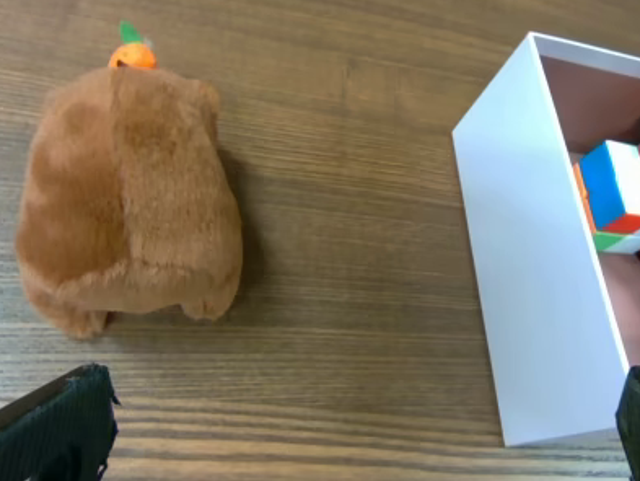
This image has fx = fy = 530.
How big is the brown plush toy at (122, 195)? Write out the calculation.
Actual span: about 9.1 cm
Endpoints: (103, 69), (140, 312)
Span in the image = sqrt((140 - 103)^2 + (312 - 69)^2) = 246 px
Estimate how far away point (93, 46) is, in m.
0.290
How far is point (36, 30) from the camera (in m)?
0.283
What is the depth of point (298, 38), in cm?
34.2
